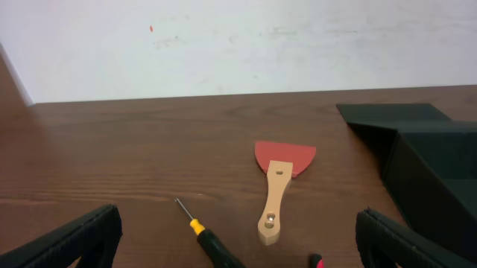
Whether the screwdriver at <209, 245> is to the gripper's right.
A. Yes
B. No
B
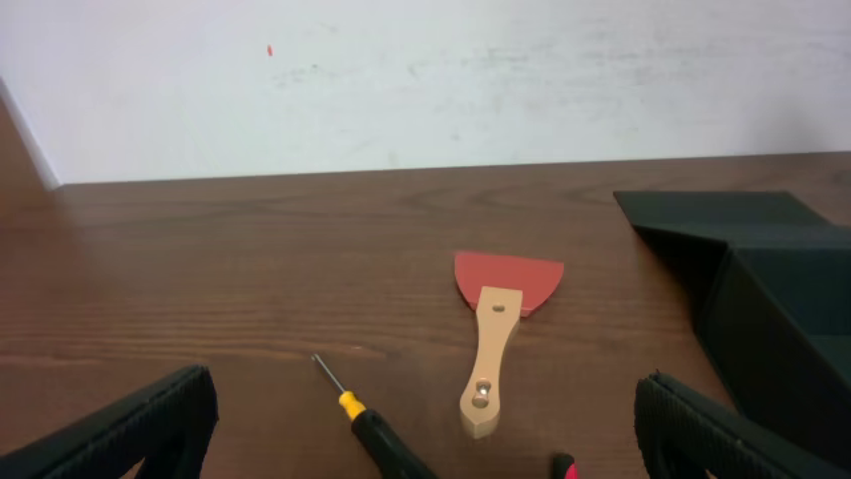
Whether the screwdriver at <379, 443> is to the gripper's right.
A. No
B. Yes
A
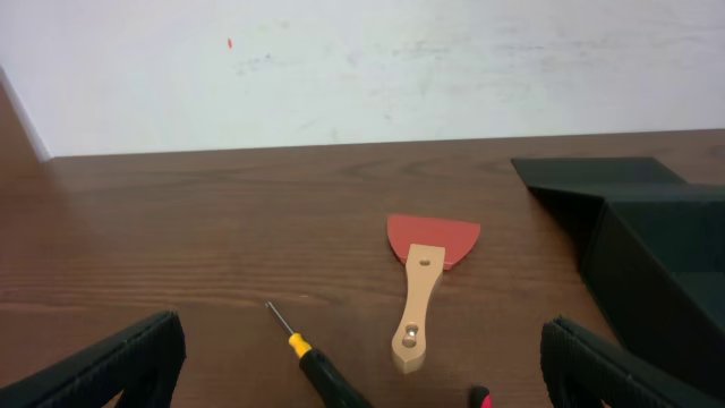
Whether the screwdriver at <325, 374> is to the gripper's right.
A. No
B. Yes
A
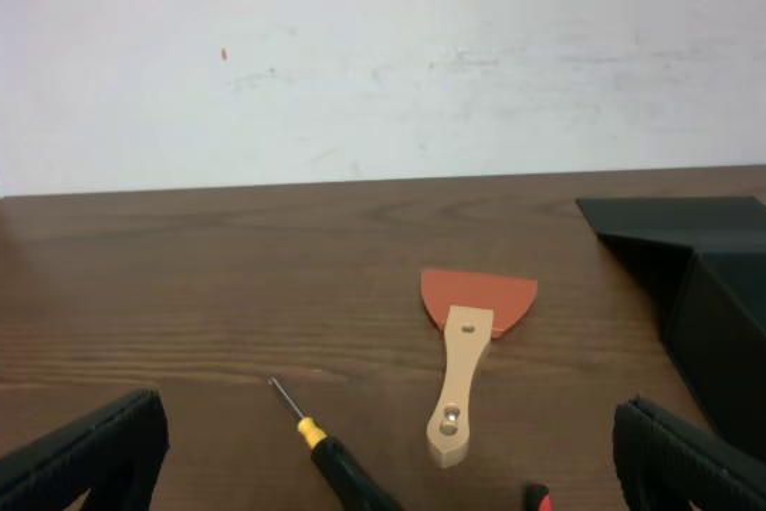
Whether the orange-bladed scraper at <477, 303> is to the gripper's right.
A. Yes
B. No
A
